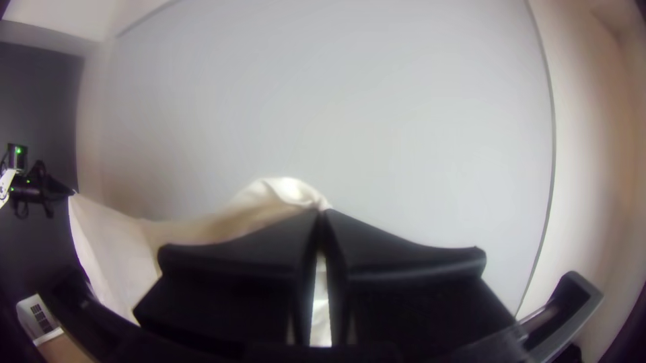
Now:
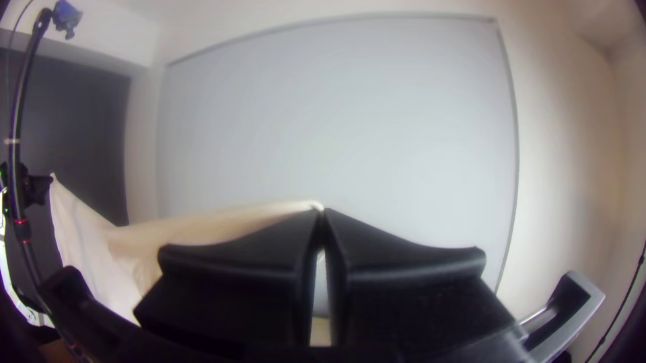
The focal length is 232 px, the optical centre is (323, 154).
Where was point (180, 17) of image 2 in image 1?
out of view
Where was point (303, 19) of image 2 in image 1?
out of view
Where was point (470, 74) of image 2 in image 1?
[501, 31]
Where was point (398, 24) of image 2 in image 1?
out of view
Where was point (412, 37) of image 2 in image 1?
out of view
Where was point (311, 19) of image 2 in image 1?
out of view
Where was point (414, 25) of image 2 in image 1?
out of view
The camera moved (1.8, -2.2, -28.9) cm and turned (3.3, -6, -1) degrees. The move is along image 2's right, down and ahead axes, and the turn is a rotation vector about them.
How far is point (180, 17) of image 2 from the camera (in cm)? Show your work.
In image 1: out of view, so can't triangulate
Depth ≈ 111.2 cm
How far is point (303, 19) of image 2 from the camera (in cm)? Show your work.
In image 1: out of view, so can't triangulate
Depth ≈ 87.2 cm
